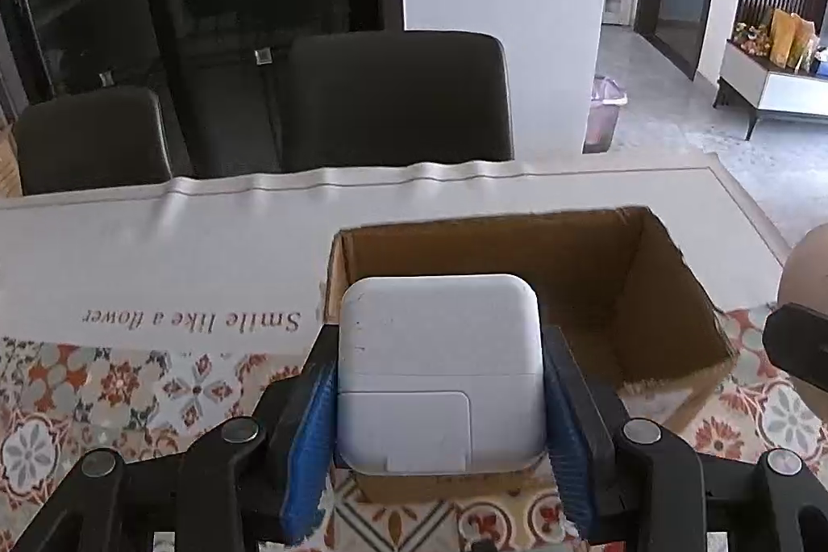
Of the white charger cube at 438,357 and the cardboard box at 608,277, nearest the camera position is the white charger cube.
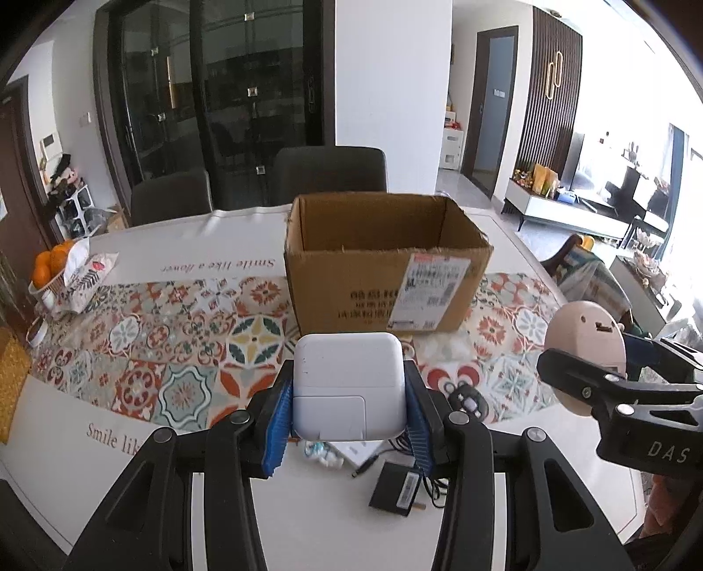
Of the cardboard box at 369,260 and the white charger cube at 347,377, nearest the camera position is the white charger cube.
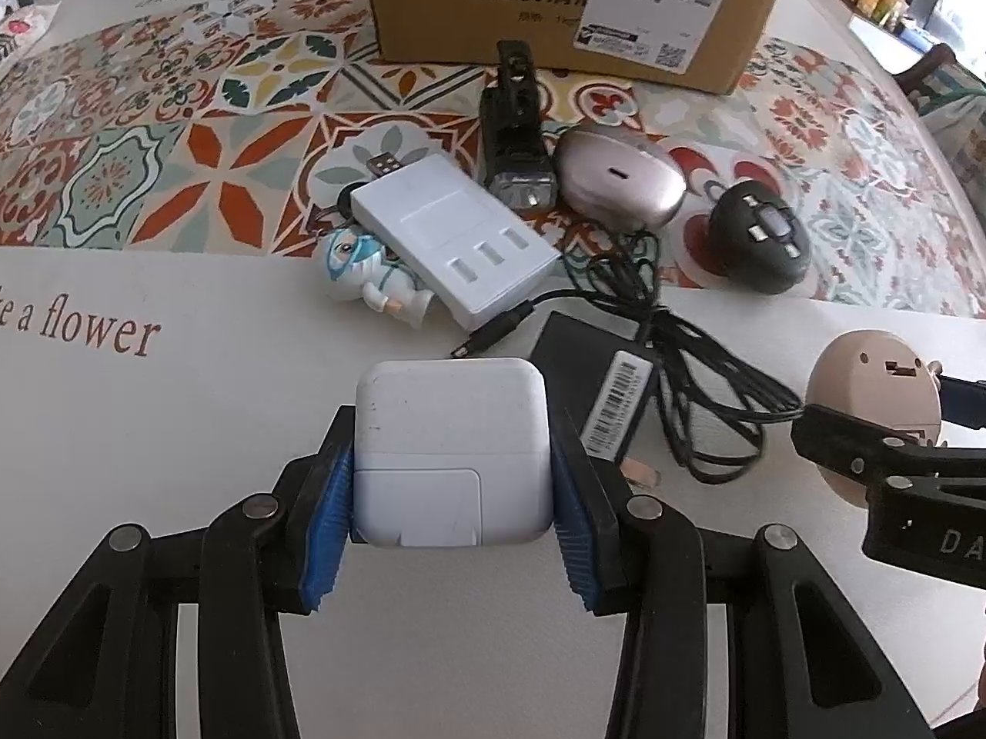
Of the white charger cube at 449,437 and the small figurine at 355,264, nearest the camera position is the white charger cube.
